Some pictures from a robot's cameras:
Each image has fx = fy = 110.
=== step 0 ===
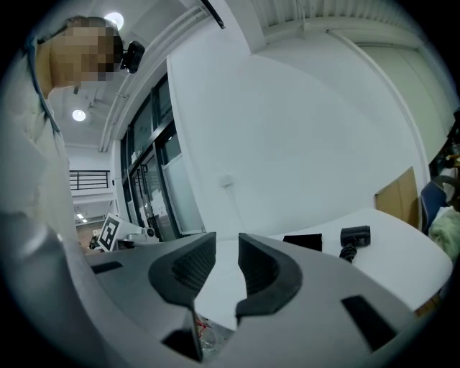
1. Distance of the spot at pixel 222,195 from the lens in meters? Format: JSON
{"result_m": 0.933}
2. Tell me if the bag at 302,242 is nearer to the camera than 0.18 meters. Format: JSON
{"result": false}
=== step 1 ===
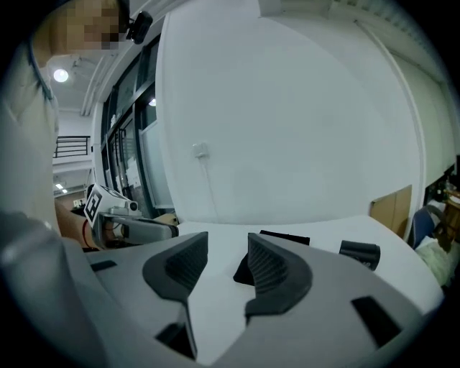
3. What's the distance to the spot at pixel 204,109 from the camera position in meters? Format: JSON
{"result_m": 0.649}
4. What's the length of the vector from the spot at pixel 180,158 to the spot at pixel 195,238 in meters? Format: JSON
{"result_m": 0.789}
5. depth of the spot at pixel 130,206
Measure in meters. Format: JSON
{"result_m": 0.174}
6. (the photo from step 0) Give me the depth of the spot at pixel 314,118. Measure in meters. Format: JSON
{"result_m": 0.602}
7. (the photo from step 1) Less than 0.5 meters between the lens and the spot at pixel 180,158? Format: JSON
{"result": false}
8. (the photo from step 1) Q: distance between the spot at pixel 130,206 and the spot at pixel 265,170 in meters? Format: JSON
{"result_m": 0.590}
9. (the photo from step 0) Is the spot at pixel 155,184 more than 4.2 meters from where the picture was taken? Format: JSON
{"result": false}
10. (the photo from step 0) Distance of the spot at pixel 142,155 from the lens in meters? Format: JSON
{"result_m": 2.123}
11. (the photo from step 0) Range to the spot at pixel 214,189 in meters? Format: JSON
{"result_m": 0.968}
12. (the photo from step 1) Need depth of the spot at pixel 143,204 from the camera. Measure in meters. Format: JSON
{"result_m": 1.568}
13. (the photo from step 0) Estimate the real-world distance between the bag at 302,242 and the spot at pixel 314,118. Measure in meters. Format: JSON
{"result_m": 0.825}
